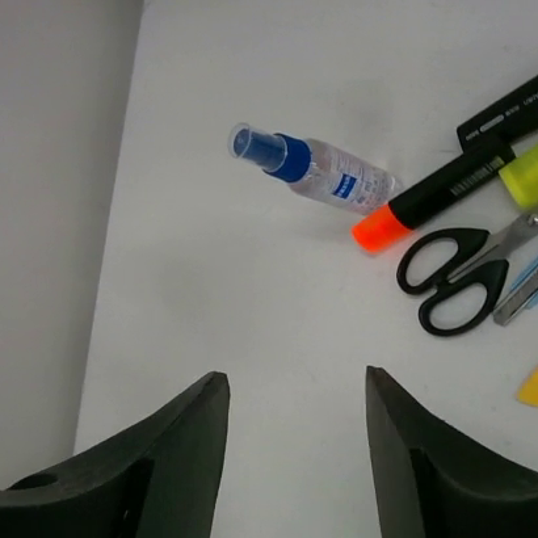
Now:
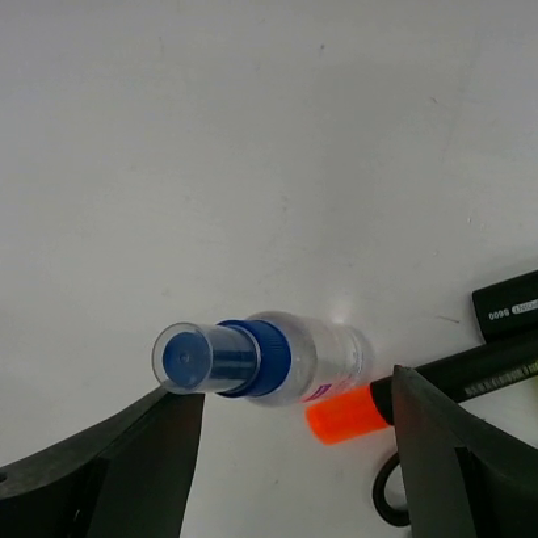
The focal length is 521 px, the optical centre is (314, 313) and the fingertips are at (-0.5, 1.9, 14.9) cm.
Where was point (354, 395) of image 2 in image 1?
[380, 212]
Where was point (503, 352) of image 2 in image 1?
[471, 155]
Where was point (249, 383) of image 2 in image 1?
[280, 167]
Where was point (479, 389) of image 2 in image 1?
[461, 188]
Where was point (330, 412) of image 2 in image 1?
[367, 227]
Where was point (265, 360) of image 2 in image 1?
[290, 156]
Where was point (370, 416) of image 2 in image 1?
[393, 225]
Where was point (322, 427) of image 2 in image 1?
[362, 238]
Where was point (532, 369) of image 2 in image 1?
[493, 166]
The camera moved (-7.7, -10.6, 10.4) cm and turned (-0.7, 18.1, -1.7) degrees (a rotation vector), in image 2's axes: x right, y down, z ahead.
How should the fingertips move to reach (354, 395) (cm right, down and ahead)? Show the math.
Match in image 1: (380, 212)
Lens distortion: small
With the camera's turn undone = (380, 212) rotated by (0.7, -18.1, 1.7) degrees = (217, 204)
Parallax in y = 204 − 395 = -191 px
Pixels from centre = 204 − 313 = -109 px
Depth = (focal length × move down − pixels from centre × move ahead) ÷ parallax = (521 × (-10.6) − (-109) × 10.4) ÷ (-191) = (-5522.6 − (-1133.6)) ÷ (-191) = -4389 ÷ (-191) = 23.0 cm
Right of the camera = (x − centre x) × depth ÷ focal length = (354 − 314) × 23.0 ÷ 521 = 1.8 cm
Down from the camera = (y − centre y) × depth ÷ focal length = (395 − 313) × 23.0 ÷ 521 = 3.6 cm
From the fingertips = (right, down, depth) − fingertips = (1.8, 3.6, 23.0) − (-0.5, 1.9, 14.9) = (2.3, 1.7, 8.1) cm
Would closing now pinch that exact spot? no
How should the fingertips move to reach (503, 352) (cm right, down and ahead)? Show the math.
Match in image 1: (471, 155)
Lens distortion: small
With the camera's turn undone = (471, 155) rotated by (0.7, -18.1, 1.7) degrees = (307, 157)
Parallax in x = 307 − 503 = -196 px
Pixels from centre = 307 − 314 = -7 px
Depth = (focal length × move right − pixels from centre × move ahead) ÷ parallax = (521 × (-7.7) − (-7) × 10.4) ÷ (-196) = (-4011.7 − (-72.8)) ÷ (-196) = -3938.9 ÷ (-196) = 20.1 cm
Right of the camera = (x − centre x) × depth ÷ focal length = (503 − 314) × 20.1 ÷ 521 = 7.3 cm
Down from the camera = (y − centre y) × depth ÷ focal length = (352 − 313) × 20.1 ÷ 521 = 1.5 cm
From the fingertips = (right, down, depth) − fingertips = (7.3, 1.5, 20.1) − (-0.5, 1.9, 14.9) = (7.8, -0.4, 5.2) cm
Would closing now pinch that exact spot? no
